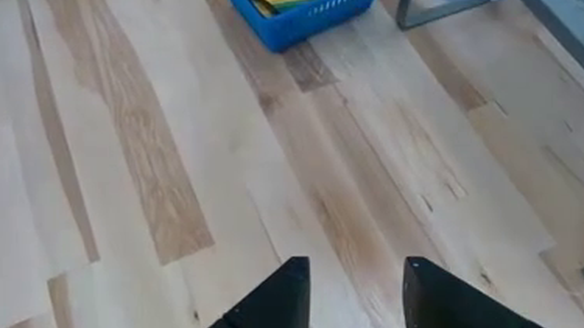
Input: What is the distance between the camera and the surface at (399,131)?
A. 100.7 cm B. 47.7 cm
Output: B.
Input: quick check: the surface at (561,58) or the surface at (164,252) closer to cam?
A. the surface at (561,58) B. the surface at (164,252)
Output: B.
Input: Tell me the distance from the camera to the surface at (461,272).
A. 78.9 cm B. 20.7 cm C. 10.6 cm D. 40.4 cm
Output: D.
